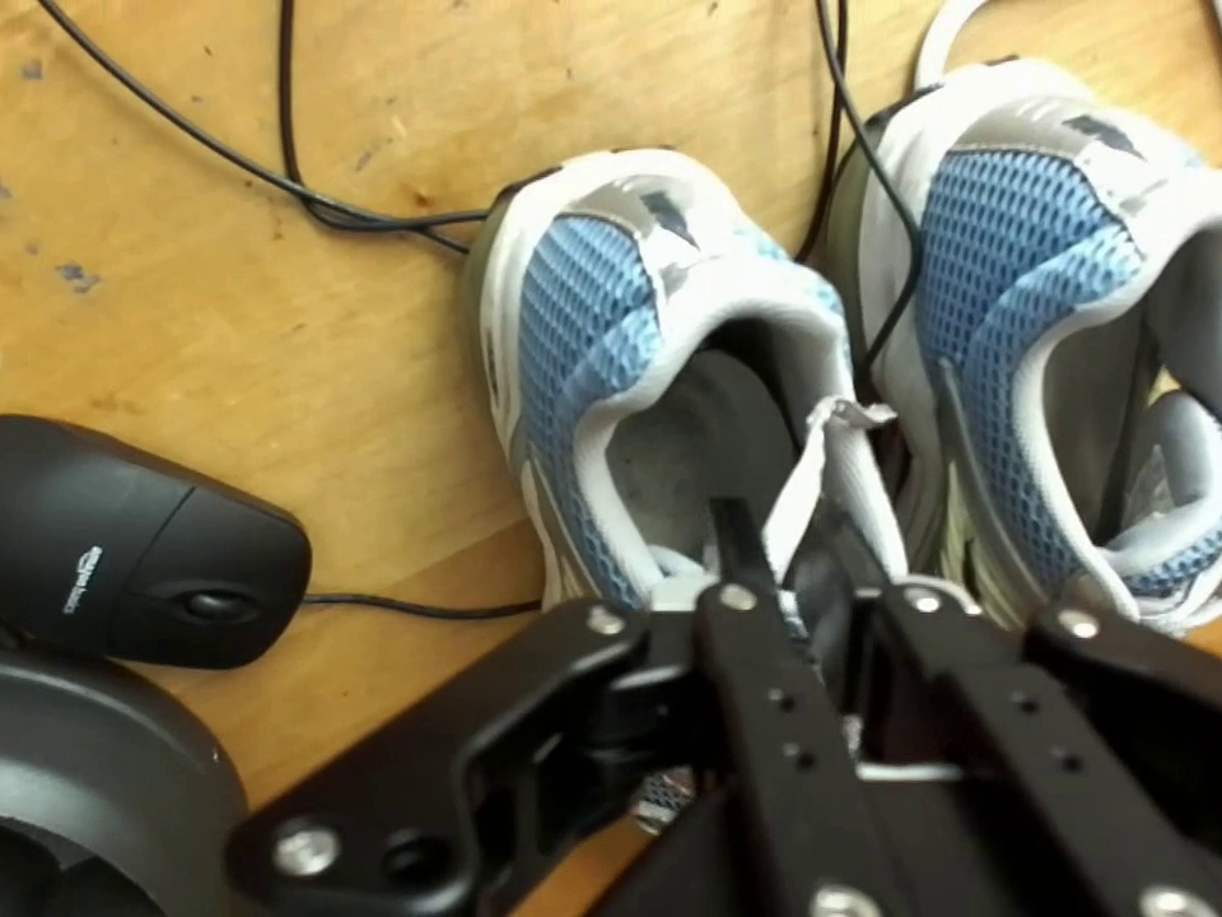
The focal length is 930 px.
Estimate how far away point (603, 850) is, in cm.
11.9
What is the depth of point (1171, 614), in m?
0.239
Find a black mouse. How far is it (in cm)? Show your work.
Location: (143, 564)
Edges: (58, 646), (138, 449)
Apparent size = sqrt((138 - 58)^2 + (646 - 449)^2) = 213 px
Real size: about 5.9 cm
Distance from the camera = focal length * real size / apparent size = 930 * 5.9 / 213 = 25.8 cm
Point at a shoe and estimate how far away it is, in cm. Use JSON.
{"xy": [1099, 492], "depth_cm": 30.9}
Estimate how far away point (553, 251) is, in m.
0.211
